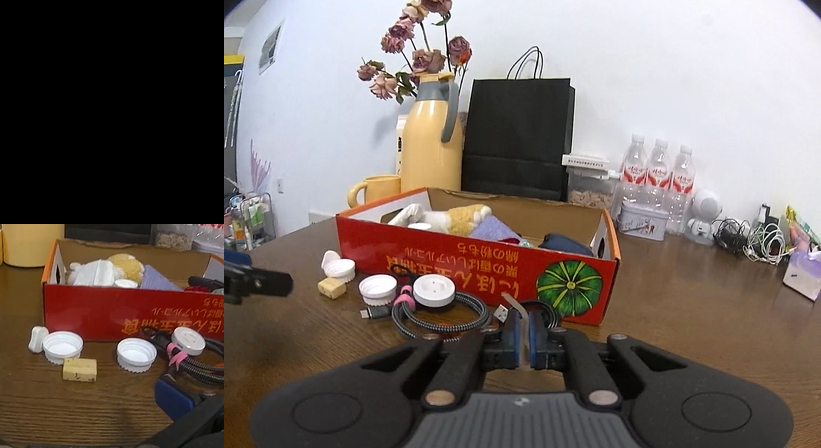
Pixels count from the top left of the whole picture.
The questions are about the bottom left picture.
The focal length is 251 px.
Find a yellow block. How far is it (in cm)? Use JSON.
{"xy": [80, 370], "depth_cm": 22.7}
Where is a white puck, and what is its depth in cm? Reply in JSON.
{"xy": [189, 340], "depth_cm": 25.4}
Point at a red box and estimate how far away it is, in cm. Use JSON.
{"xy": [161, 318], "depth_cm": 26.9}
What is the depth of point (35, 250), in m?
0.495
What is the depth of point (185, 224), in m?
0.560
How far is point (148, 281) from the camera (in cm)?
38.3
